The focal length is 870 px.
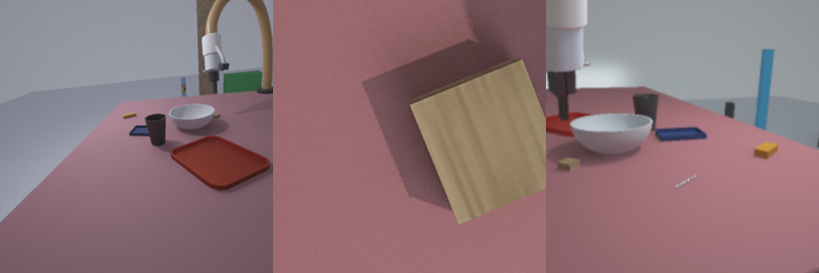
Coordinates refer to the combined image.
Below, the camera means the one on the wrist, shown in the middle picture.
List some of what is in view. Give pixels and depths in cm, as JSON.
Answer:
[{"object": "block", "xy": [489, 139], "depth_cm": 18.4}]

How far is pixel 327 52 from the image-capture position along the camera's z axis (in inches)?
7.70

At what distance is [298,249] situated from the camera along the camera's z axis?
20.0 cm

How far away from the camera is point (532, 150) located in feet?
0.60

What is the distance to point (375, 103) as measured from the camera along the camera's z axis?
19.7 centimetres

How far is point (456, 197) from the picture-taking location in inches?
7.29

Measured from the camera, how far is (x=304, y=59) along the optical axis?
0.642 ft
